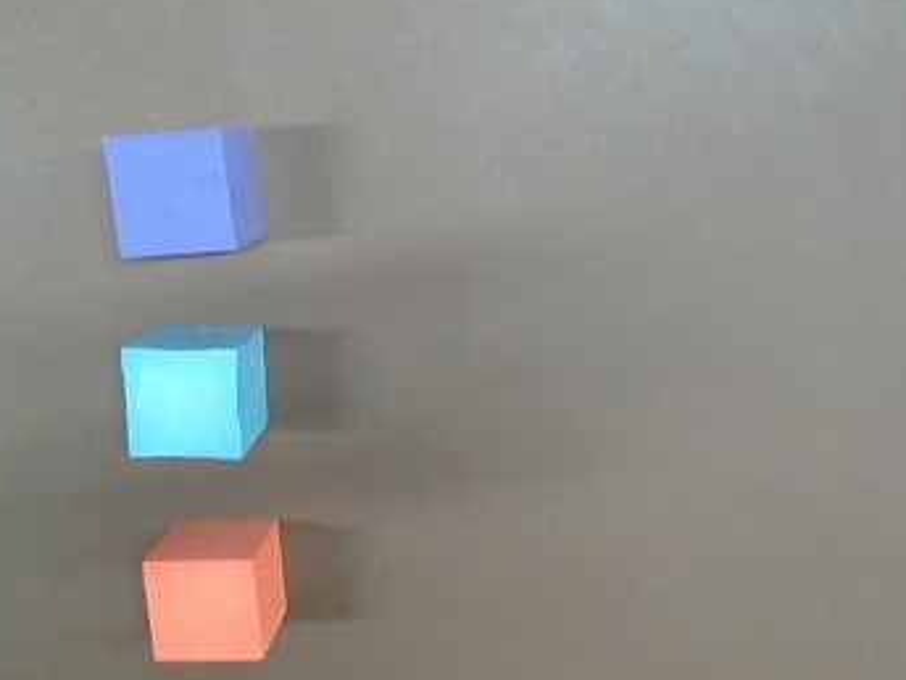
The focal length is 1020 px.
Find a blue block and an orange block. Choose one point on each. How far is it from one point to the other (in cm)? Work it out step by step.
Blue block: pixel (196, 380), depth ~ 52.3 cm
Orange block: pixel (212, 570), depth ~ 55.5 cm
Offset across the image ~ 10.4 cm
Depth offset = 55.5 - 52.3 = 3.2 cm
Total distance = sqrt(offset across the image**2 + depth offset**2) = sqrt(10.4**2 + 3.2**2) = 10.9 cm
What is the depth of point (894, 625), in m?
0.616
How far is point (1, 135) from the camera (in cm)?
55.9
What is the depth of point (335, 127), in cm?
55.2
